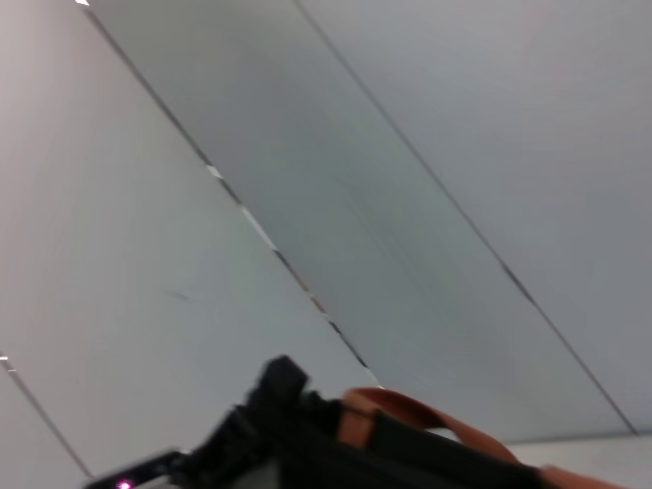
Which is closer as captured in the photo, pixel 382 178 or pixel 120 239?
pixel 382 178

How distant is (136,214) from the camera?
0.927 meters

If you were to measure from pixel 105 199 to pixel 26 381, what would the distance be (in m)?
0.275

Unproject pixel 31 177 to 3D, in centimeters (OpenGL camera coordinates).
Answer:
(-43.2, 9.8, -89.1)

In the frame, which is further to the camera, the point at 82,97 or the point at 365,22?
the point at 82,97

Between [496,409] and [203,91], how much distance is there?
0.589 m

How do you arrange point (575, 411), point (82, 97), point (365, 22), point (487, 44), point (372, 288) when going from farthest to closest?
point (82, 97) → point (372, 288) → point (575, 411) → point (365, 22) → point (487, 44)

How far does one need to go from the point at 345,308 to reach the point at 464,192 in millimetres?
343

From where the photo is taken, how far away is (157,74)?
952 mm

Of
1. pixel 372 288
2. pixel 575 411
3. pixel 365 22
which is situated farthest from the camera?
pixel 372 288

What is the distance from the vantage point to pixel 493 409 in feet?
2.610

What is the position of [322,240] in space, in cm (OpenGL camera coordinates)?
(-1.5, 0.7, -86.9)

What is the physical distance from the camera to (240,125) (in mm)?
863

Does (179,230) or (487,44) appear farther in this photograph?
(179,230)

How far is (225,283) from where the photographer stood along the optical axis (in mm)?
940

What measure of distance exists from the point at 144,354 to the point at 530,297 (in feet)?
1.738

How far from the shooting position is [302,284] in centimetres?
97.4

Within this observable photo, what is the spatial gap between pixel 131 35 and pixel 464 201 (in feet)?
1.963

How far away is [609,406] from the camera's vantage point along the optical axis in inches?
25.71

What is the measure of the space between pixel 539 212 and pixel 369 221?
0.239m

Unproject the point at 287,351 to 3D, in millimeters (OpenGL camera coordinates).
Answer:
(-69, -162, -941)

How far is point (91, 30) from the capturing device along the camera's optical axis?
3.255ft

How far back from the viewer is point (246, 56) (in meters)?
0.771
